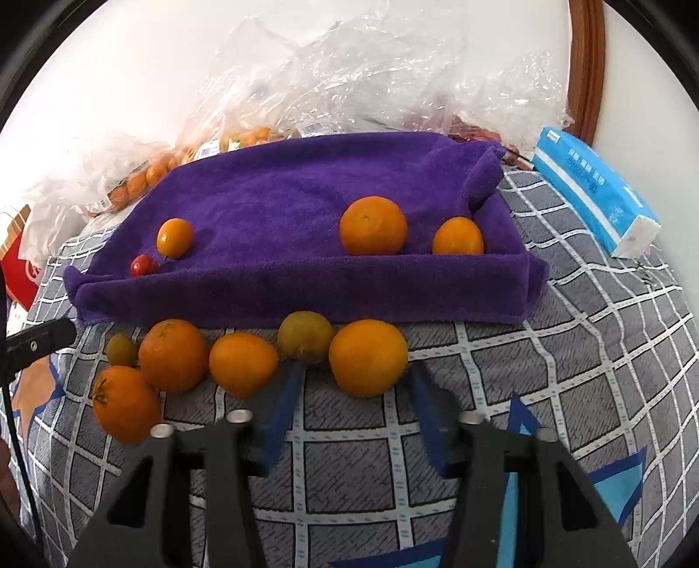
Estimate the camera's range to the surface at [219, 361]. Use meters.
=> About 0.110 meters
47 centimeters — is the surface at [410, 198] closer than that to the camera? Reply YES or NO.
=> YES
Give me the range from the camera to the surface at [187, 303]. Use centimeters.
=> About 13.1 centimeters
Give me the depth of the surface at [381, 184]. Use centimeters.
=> About 23.1 centimeters
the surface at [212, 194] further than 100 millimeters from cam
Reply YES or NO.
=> YES
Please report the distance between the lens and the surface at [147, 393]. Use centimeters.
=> About 10.1 centimeters
